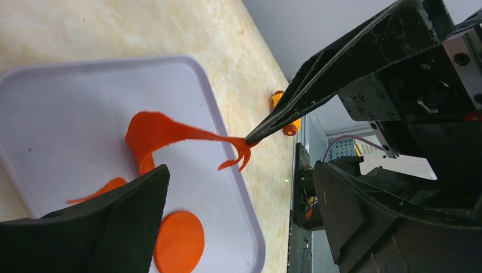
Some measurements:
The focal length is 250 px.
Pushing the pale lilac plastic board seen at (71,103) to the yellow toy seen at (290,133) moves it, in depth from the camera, farther
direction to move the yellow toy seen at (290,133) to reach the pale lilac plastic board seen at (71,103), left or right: left
